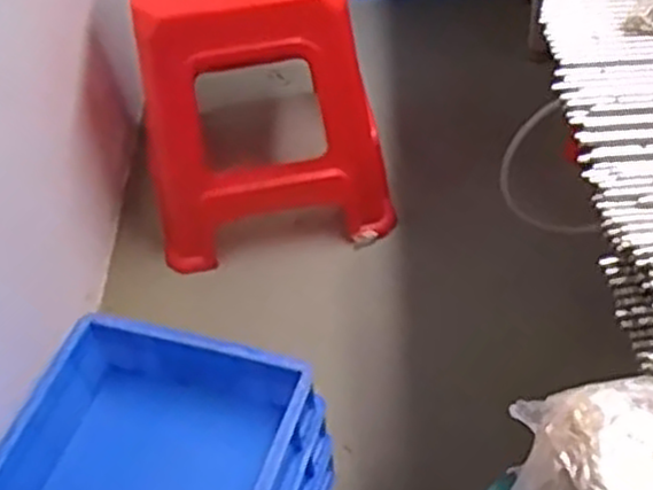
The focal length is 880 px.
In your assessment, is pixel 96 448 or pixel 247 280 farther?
pixel 247 280

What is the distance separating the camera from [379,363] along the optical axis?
1630mm

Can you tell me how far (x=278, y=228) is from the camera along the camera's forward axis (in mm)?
1493

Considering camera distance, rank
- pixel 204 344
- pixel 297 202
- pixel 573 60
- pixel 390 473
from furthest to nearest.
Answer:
1. pixel 390 473
2. pixel 297 202
3. pixel 204 344
4. pixel 573 60

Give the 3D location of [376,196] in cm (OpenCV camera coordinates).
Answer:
(8.7, -8.2, 150.6)

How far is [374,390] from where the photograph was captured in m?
1.634

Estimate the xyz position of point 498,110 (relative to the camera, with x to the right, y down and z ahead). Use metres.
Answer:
(0.297, -0.231, 1.499)

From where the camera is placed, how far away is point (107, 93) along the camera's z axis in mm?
1596

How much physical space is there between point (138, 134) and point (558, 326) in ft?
2.856

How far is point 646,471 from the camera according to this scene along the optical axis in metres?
0.435

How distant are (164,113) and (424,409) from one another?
2.393 ft

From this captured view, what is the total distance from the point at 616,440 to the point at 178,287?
115.0cm

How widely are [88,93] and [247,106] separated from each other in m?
0.345

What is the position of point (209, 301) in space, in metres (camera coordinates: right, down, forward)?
(-0.200, 0.097, 1.541)

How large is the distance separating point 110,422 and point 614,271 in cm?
73.2

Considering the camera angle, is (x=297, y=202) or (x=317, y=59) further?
(x=297, y=202)

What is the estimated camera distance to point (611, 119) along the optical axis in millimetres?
649

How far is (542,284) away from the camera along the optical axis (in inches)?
63.12

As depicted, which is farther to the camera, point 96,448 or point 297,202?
point 297,202

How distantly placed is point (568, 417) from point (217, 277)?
3.647 ft

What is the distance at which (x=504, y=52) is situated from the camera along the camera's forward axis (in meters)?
1.499

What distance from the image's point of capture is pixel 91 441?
42.93 inches

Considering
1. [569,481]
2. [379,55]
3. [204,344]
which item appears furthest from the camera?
[379,55]
